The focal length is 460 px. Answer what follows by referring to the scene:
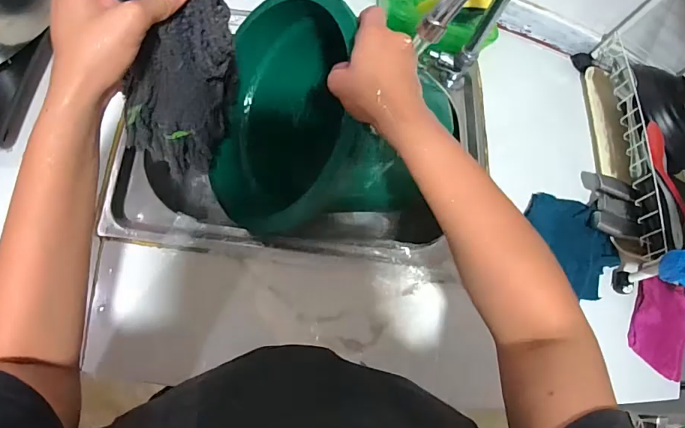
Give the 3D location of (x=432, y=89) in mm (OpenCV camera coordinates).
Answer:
(117, -161, 572)

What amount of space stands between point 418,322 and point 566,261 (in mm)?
230

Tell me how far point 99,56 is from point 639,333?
713 mm

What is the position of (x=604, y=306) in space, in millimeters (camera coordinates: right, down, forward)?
(372, 119, 560)

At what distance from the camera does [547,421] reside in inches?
9.85

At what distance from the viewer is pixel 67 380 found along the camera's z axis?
0.881 feet

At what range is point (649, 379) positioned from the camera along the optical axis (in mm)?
546

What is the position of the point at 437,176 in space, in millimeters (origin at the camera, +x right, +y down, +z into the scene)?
(72, -29, 342)

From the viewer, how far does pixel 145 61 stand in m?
0.302

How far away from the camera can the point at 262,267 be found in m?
0.478

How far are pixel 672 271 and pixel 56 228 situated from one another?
588mm

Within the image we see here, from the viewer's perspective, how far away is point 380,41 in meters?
0.362

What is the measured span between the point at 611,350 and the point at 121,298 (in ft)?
2.059

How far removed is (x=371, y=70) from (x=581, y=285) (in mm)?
413

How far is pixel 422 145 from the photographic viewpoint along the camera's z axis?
34.3 centimetres

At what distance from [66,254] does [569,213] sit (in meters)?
0.583

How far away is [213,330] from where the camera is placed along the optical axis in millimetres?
444

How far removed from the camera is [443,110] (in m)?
0.566
